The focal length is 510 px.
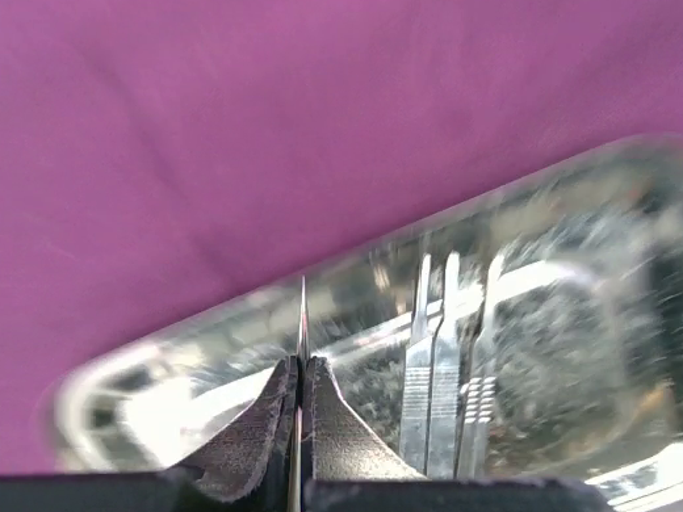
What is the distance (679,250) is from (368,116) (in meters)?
0.12

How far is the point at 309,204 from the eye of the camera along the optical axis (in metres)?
0.17

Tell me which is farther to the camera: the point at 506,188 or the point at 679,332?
the point at 679,332

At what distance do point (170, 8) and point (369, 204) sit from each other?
80mm

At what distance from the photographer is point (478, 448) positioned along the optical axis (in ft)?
0.67

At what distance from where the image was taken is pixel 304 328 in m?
0.18

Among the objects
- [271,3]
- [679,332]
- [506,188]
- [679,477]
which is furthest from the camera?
[679,477]

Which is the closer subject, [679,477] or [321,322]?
[321,322]

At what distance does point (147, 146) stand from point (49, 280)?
0.195 ft

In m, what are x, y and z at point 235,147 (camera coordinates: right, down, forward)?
(-0.032, -0.033, 0.158)

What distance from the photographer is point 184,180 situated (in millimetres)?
161

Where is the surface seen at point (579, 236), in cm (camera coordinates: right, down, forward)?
(8.1, -0.6, 17.4)

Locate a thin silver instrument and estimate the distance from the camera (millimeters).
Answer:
(302, 313), 178 millimeters

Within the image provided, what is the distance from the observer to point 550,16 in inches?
5.86

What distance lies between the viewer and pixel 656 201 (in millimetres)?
169

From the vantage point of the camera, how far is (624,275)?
0.18 meters

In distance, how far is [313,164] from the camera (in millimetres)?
161

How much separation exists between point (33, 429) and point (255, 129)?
14.6cm
